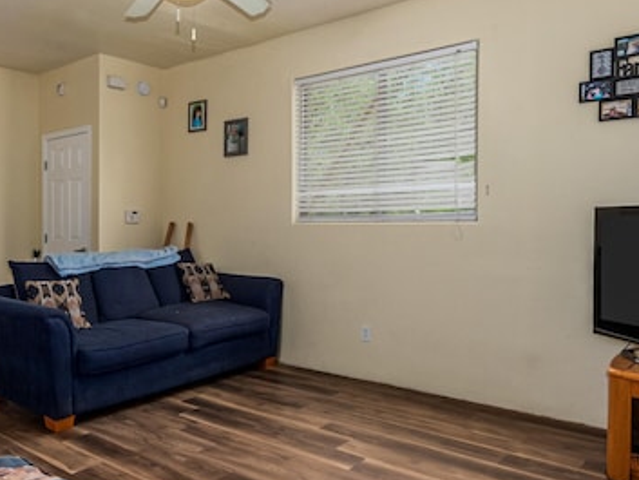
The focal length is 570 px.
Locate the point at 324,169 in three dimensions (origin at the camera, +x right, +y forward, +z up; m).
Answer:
(0.03, 4.48, 0.55)

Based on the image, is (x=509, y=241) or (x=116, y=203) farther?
(x=116, y=203)

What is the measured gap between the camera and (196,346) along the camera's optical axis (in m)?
3.85

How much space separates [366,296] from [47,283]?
7.25 feet

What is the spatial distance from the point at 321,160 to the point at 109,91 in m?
2.09

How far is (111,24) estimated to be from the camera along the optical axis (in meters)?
4.21

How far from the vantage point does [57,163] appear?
17.6 ft

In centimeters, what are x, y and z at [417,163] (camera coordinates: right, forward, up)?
(66, 403, 52)

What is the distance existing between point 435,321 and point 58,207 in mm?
3738

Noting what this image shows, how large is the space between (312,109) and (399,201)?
1.07 meters

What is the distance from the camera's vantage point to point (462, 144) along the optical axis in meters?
3.82

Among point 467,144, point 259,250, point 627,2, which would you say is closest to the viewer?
point 627,2

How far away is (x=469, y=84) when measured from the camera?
378 cm

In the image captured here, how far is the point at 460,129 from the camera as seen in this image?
12.5 feet

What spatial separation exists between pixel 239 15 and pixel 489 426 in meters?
3.19

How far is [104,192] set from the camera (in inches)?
195

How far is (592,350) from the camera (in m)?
3.31

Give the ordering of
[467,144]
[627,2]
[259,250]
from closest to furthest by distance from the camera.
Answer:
[627,2] → [467,144] → [259,250]

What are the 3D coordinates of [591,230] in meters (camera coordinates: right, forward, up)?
(1.48, 3.31, 0.05)

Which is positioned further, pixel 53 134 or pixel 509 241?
pixel 53 134

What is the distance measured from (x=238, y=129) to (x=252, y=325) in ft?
5.63

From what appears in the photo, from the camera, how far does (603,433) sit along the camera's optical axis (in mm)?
3228

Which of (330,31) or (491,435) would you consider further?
(330,31)
